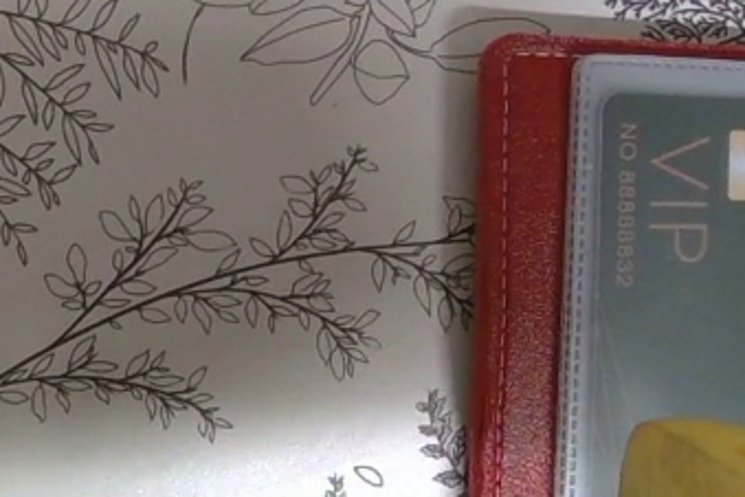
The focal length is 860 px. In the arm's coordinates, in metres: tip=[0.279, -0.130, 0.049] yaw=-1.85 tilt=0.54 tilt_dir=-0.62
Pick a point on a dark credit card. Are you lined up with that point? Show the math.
Dark credit card: pixel (735, 253)
Going straight down, the gripper lands at: (216, 383)
Offset right in the image ≈ 0.080 m
Offset up in the image ≈ 0.018 m
Image right, in the arm's axes = (cos(yaw), sin(yaw)) = (cos(-1.85), sin(-1.85)) = (-0.276, -0.961)
Image up, in the arm's axes = (-sin(yaw), cos(yaw)) = (0.961, -0.276)
Move = offset right * image right + offset up * image up = 0.080 * (-0.276, -0.961) + 0.018 * (0.961, -0.276) = (-0.005, -0.082) m
Target = tip + move = (0.279, -0.130) + (-0.005, -0.082) = (0.274, -0.212) m
Distance to move = sqrt((-0.005)^2 + (-0.082)^2) = 0.082 m
Lined up (within 0.02 m)? 0.082 >= 0.02, so no
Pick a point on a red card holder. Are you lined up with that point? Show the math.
Red card holder: pixel (519, 339)
Going straight down, the gripper lands at: (216, 383)
Offset right in the image ≈ 0.045 m
Offset up in the image ≈ 0.006 m
Image right, in the arm's axes = (cos(yaw), sin(yaw)) = (cos(-1.85), sin(-1.85)) = (-0.276, -0.961)
Image up, in the arm's axes = (-sin(yaw), cos(yaw)) = (0.961, -0.276)
Move = offset right * image right + offset up * image up = 0.045 * (-0.276, -0.961) + 0.006 * (0.961, -0.276) = (-0.007, -0.045) m
Target = tip + move = (0.279, -0.130) + (-0.007, -0.045) = (0.272, -0.175) m
Distance to move = sqrt((-0.007)^2 + (-0.045)^2) = 0.046 m
Lined up (within 0.02 m)? 0.046 >= 0.02, so no
